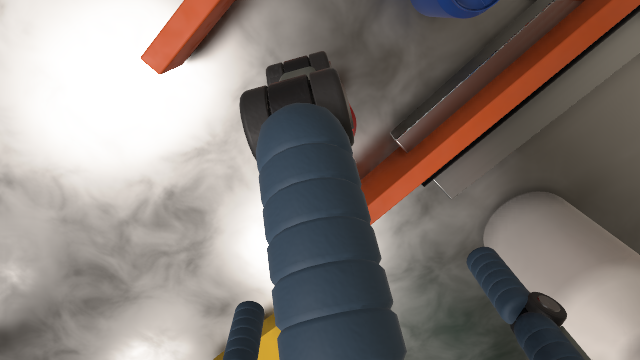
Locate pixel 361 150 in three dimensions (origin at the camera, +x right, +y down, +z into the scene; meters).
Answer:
(0.046, -0.033, 0.399)

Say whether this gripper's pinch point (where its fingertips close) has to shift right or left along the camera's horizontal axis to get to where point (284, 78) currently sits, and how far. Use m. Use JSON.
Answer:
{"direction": "left", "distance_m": 0.022}

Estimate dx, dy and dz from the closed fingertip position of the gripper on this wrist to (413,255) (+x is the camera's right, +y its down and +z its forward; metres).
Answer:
(0.108, 0.074, 0.290)

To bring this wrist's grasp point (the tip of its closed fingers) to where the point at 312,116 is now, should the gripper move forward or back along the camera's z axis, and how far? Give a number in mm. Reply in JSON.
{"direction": "back", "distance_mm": 119}

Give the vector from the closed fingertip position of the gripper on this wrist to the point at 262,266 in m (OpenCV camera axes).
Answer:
(-0.088, 0.088, 0.288)

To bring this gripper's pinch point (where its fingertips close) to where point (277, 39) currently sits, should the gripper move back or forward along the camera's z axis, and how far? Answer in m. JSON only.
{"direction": "forward", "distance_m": 0.172}

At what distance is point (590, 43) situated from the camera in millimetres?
301

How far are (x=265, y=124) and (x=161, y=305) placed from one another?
0.505 meters

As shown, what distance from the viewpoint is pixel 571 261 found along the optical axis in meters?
0.325

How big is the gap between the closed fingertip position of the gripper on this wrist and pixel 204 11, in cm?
21.4

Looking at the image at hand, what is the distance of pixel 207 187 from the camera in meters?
0.411

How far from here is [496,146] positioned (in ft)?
1.223

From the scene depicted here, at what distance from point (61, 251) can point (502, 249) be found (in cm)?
52.5

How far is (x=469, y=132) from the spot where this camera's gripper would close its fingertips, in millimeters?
212

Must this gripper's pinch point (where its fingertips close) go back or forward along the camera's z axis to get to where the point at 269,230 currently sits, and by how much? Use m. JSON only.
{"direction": "back", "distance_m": 0.124}

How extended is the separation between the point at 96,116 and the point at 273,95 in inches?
15.19

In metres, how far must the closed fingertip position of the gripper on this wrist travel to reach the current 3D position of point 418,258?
0.324

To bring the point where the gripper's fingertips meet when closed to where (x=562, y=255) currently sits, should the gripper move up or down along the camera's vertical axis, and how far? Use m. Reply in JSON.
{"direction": "down", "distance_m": 0.047}

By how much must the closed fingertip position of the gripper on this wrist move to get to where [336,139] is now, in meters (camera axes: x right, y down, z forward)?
(-0.011, -0.030, -0.120)

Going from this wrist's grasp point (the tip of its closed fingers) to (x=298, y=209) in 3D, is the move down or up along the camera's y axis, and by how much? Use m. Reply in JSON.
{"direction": "up", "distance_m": 0.020}
